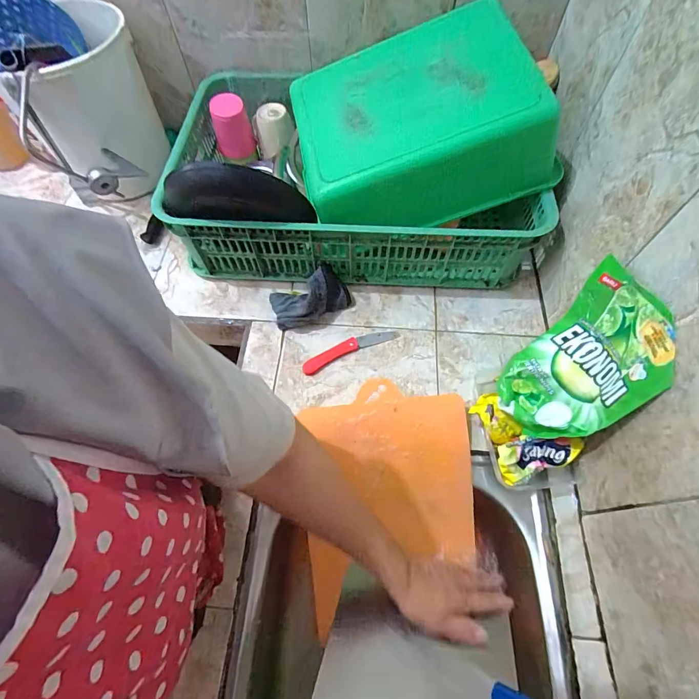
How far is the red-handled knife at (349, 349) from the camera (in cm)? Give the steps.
Opposite edges: (302, 372), (395, 331)
Actual size parallel to the image plane ≈ 16.2 cm
Apparent size = √((395 - 302)² + (372 - 331)²) = 102 px
Focal length ≈ 380 px
Distance = focal length × actual size / apparent size = 380 × 16.2 / 102 = 60.4 cm
